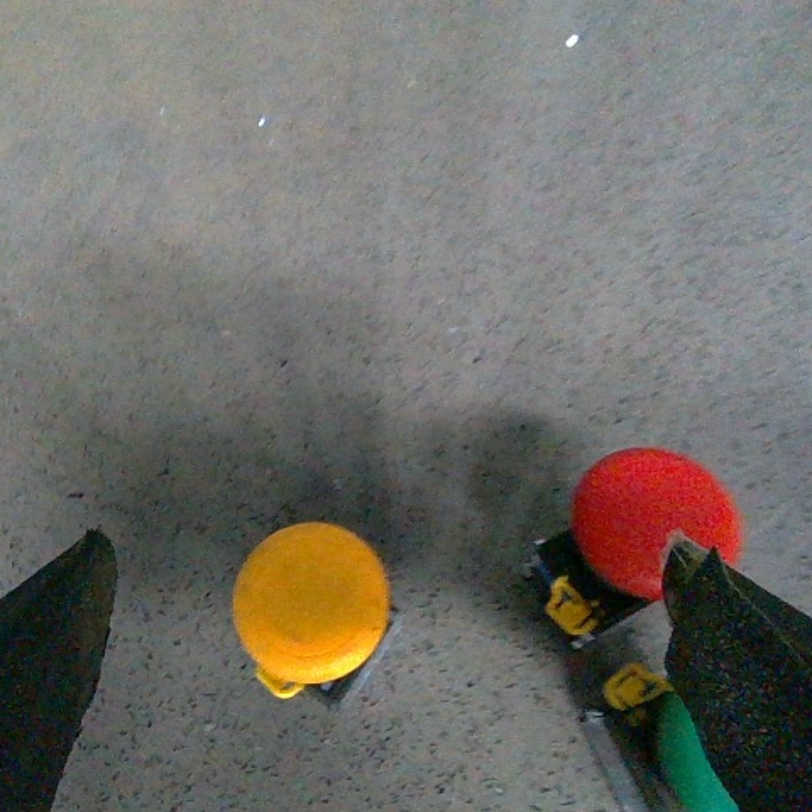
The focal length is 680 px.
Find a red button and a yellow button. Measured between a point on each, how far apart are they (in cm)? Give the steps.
Red button: at (653, 523), depth: about 16.5 cm
Yellow button: at (310, 603), depth: about 15.2 cm
Gap across the image: about 8.6 cm
Depth gap = 16.5 - 15.2 = 1.3 cm
Straight-line distance = sqrt(gap across the image^2 + depth gap^2) = sqrt(8.6^2 + 1.3^2) = 8.7 cm
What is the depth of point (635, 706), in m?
0.18
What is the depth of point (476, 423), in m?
0.26
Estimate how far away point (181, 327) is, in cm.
30.2
